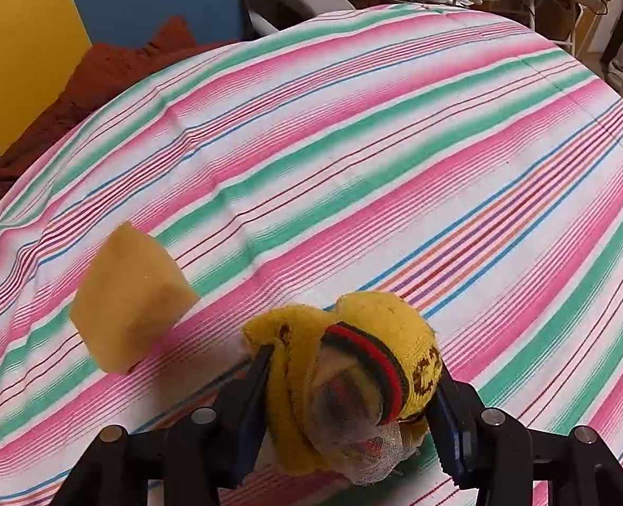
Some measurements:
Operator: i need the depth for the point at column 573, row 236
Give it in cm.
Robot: Depth: 16 cm.
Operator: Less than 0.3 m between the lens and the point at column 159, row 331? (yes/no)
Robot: Yes.
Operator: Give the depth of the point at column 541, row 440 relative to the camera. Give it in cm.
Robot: Roughly 6 cm from the viewpoint.
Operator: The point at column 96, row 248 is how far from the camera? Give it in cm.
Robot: Its depth is about 20 cm.
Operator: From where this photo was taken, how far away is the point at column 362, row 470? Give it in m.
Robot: 0.09 m from the camera.
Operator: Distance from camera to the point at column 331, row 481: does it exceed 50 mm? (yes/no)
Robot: Yes.
